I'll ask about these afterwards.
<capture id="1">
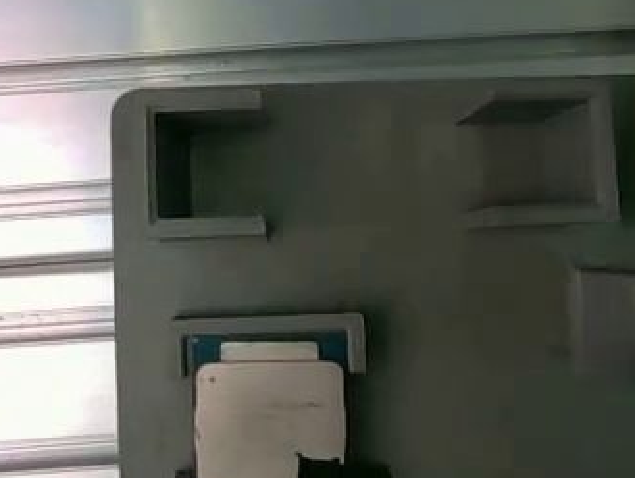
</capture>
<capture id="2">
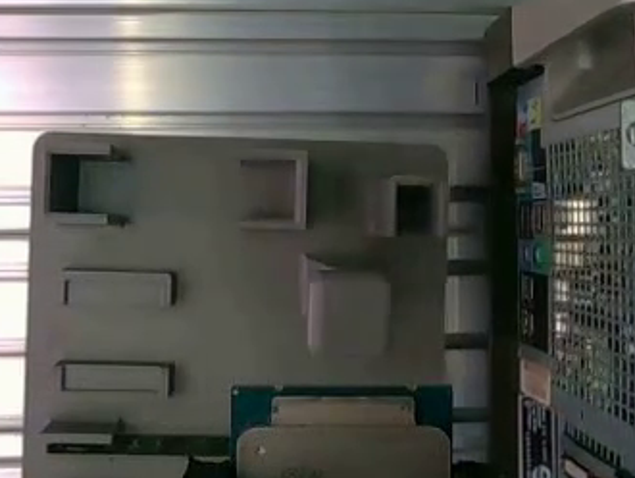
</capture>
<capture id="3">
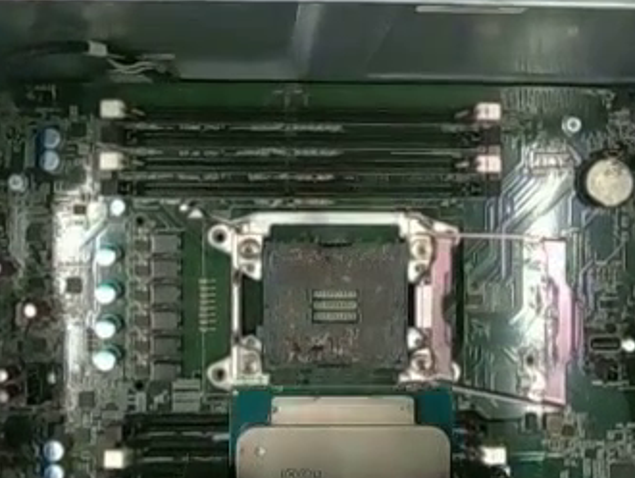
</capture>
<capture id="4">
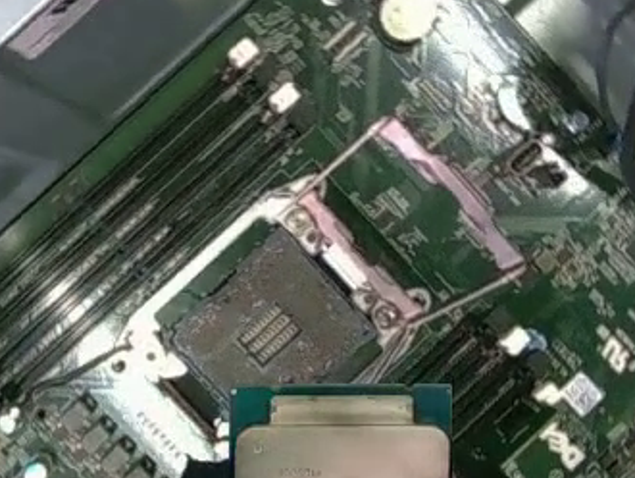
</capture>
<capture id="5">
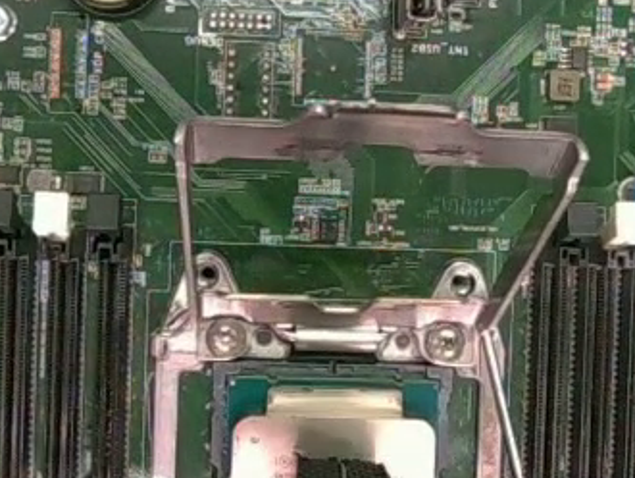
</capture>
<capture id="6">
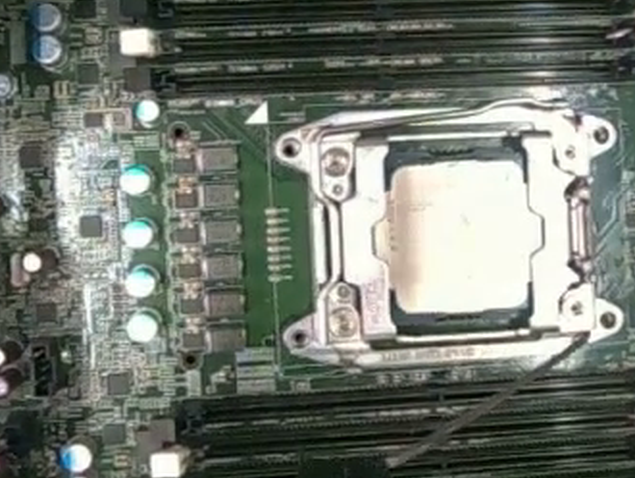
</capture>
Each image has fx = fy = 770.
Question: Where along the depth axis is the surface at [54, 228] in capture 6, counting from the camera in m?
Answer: 0.221 m

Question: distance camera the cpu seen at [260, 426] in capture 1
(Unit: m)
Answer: 0.222 m

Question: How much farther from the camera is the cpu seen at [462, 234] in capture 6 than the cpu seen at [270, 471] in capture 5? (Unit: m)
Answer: 0.064 m

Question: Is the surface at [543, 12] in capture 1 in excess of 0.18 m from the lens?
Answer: yes

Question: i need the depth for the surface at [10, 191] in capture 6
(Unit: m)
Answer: 0.219 m

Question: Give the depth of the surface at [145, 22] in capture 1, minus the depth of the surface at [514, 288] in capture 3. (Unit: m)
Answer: -0.081 m

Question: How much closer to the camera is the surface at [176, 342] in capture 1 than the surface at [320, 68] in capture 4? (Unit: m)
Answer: 0.052 m

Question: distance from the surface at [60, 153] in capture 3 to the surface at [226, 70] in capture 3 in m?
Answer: 0.076 m

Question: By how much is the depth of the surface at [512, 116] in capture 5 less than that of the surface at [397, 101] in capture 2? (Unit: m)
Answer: 0.240 m

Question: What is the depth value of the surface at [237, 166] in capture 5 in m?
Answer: 0.165 m

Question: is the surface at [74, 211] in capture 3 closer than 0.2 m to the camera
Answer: no

